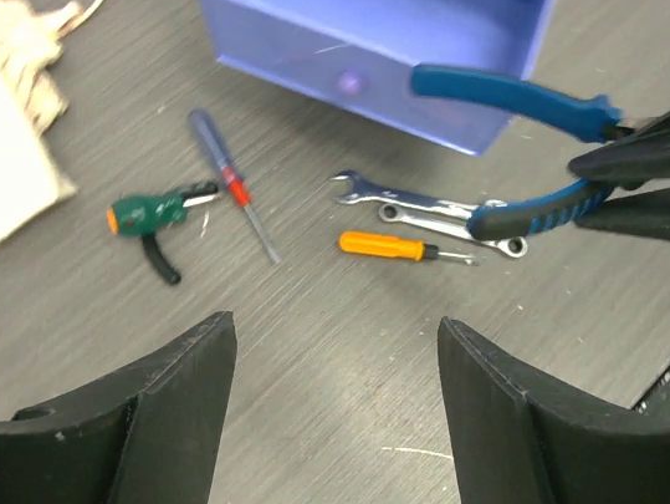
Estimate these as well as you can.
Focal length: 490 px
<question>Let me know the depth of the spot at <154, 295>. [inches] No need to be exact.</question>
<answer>17 in</answer>
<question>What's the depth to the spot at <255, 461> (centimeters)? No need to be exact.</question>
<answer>39 cm</answer>
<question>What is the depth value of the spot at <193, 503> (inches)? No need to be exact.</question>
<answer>4 in</answer>
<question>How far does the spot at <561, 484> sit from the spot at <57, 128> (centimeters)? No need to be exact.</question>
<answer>51 cm</answer>
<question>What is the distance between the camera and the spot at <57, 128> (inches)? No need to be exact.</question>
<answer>18 in</answer>
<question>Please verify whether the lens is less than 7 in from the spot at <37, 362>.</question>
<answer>no</answer>
